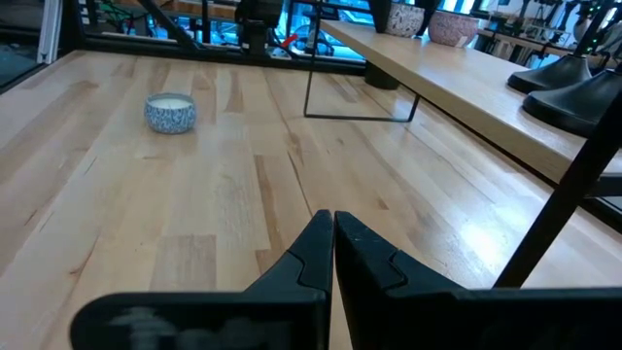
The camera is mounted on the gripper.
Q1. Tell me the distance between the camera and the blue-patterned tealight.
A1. Around 38.4 centimetres.

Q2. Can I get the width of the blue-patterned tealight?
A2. Something like 5.8 centimetres.

